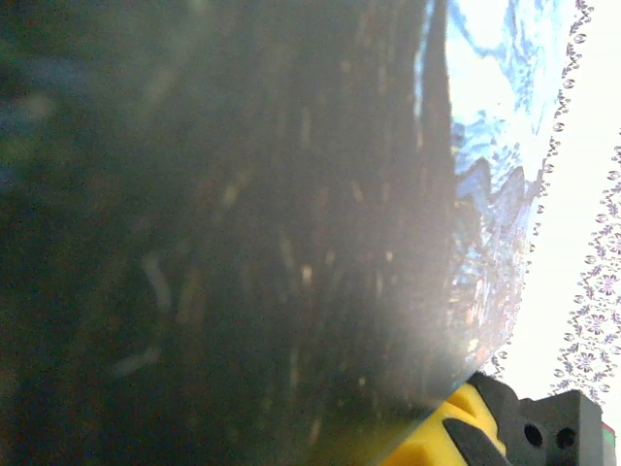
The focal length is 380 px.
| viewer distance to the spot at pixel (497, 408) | 110 mm |
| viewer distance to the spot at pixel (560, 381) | 568 mm |
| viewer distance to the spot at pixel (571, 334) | 555 mm |
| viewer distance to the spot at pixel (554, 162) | 548 mm |
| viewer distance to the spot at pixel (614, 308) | 526 mm |
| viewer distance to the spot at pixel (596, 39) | 512 mm |
